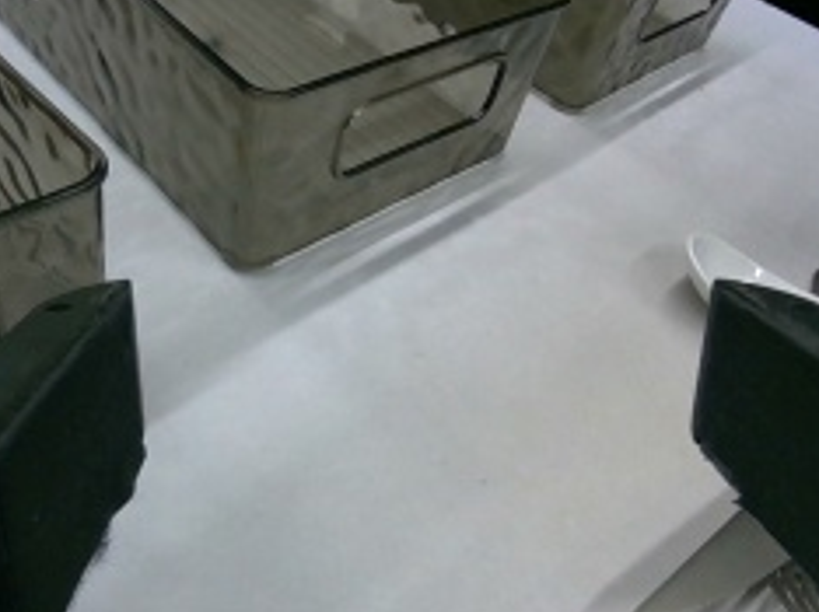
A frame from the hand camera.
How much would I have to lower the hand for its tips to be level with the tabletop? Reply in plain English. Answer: The drop is 116 mm.
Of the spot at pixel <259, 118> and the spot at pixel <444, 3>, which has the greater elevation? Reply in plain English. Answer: The spot at pixel <259, 118> is higher.
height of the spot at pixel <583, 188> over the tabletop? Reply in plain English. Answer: It's 0 mm up.
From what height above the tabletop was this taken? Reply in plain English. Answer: It's 200 mm up.
